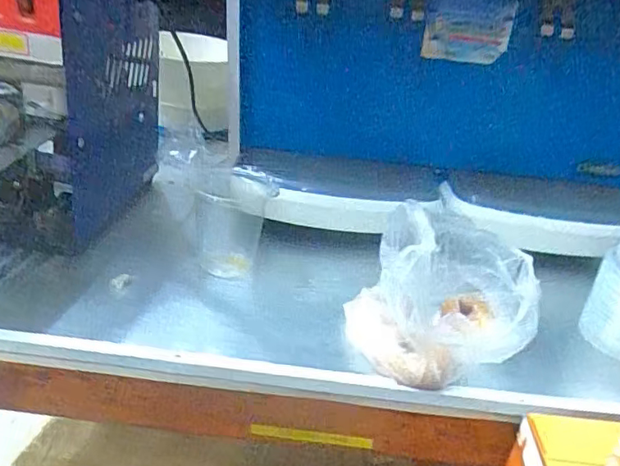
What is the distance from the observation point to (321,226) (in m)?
0.652

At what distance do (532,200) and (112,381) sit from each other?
647 millimetres

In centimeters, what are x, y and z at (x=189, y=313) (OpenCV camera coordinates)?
(-11.5, 7.8, 52.2)

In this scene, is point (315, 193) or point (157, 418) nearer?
point (157, 418)

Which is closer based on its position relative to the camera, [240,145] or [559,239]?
[559,239]

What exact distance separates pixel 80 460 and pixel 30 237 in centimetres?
34.1

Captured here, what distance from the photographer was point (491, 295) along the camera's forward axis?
476mm

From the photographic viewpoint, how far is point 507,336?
43.2 centimetres

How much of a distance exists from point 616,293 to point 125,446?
24.75 inches

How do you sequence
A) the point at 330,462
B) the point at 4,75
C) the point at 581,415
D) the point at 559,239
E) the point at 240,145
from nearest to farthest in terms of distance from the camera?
1. the point at 581,415
2. the point at 4,75
3. the point at 559,239
4. the point at 240,145
5. the point at 330,462

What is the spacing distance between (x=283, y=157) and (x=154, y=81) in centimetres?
19.4

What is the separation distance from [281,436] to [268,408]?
37 millimetres

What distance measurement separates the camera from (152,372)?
0.458 meters

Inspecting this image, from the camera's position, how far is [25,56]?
1.621ft

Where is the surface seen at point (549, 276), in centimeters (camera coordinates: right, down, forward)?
(28.5, 5.2, 64.8)

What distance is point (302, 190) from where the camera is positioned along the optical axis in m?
0.621

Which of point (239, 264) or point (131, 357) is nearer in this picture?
point (131, 357)

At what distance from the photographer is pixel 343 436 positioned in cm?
48.7

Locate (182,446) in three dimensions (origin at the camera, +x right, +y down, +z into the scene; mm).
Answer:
(-180, 302, 767)

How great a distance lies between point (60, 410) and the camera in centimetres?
48.9

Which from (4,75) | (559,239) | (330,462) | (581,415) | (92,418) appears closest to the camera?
(581,415)

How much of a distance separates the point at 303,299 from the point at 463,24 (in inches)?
14.29

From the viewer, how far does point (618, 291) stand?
525 millimetres
